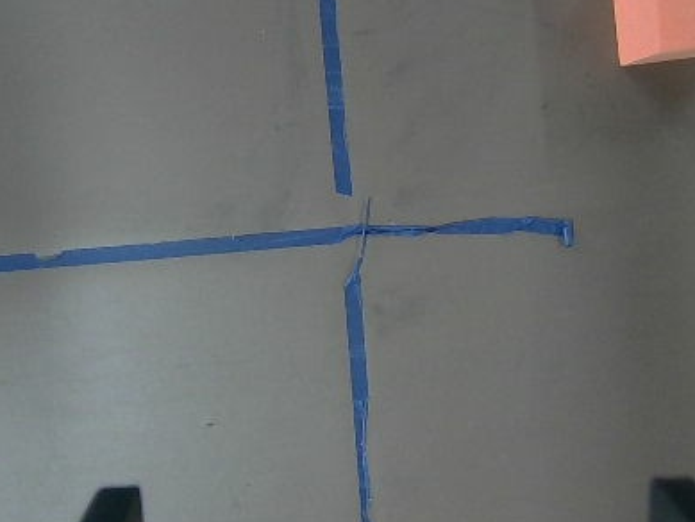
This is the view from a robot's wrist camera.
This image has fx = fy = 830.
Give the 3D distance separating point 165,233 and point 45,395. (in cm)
About 12.5 cm.
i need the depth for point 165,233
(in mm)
About 500 mm.
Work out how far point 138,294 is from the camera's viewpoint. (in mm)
About 504 mm.
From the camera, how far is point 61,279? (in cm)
About 50.2 cm.
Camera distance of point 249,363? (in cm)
About 51.0 cm.
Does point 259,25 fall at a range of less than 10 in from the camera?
No.
